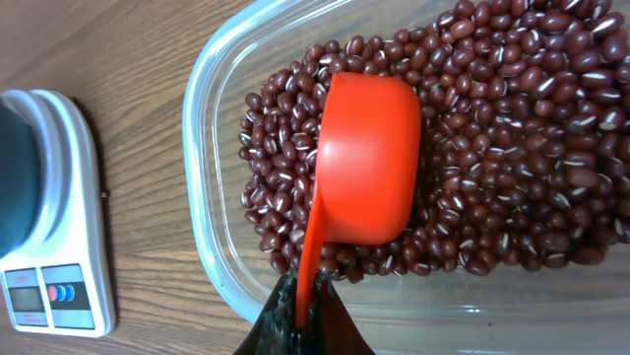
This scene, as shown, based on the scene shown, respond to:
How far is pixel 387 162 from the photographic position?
9.1 centimetres

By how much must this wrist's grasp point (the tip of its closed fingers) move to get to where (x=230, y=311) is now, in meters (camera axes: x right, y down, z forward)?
(-0.053, 0.054, 0.114)

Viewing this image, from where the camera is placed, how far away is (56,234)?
0.868 feet

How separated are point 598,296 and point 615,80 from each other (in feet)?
0.276

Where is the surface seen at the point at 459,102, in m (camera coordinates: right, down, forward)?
(0.052, -0.026, 0.112)

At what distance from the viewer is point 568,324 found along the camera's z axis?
0.420 ft

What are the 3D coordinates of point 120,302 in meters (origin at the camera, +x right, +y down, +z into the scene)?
(-0.159, 0.105, 0.263)

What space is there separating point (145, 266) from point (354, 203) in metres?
0.221

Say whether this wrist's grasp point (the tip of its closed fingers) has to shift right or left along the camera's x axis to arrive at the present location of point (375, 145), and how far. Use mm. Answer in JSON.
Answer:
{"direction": "right", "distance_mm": 18}

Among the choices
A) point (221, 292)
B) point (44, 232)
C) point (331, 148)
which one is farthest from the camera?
point (44, 232)

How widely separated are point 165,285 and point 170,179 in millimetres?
79

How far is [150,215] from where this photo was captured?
0.810ft

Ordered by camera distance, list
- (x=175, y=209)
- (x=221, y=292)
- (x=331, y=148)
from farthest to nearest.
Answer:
1. (x=175, y=209)
2. (x=221, y=292)
3. (x=331, y=148)

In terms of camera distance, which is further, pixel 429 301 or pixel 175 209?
pixel 175 209

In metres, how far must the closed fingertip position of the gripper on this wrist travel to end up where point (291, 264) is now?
0.027

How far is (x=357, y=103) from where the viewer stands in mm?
96

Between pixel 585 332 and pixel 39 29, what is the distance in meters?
0.495

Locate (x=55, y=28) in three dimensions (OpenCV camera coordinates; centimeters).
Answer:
(-25.8, -14.8, 31.8)

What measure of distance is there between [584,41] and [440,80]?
0.041 meters

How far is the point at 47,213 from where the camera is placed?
0.815 ft

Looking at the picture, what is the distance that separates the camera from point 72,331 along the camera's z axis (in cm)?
27.0

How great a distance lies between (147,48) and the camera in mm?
252

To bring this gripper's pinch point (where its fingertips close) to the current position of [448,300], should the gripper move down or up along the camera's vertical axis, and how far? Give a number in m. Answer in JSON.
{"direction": "down", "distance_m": 0.023}

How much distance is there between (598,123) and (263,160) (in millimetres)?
111

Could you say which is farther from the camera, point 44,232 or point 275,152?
point 44,232

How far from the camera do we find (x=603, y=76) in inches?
3.65
